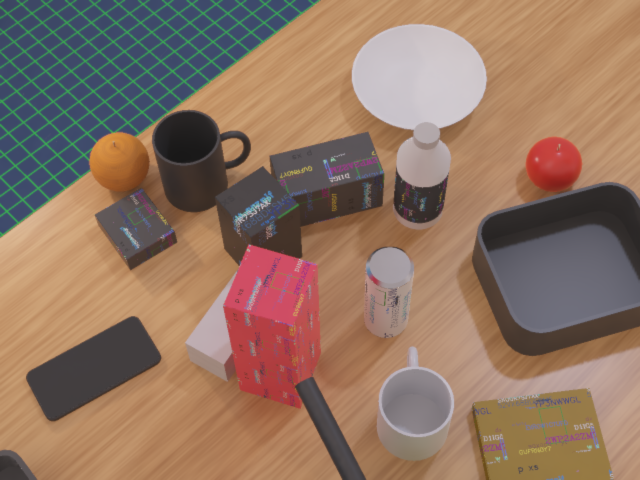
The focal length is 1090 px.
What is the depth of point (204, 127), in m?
1.363
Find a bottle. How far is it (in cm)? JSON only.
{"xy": [421, 178], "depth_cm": 127.8}
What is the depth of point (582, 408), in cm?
123.0
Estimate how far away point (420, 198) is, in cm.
131.3
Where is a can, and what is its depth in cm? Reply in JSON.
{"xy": [388, 291], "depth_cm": 119.3}
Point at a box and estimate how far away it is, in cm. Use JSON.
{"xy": [331, 177], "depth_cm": 132.7}
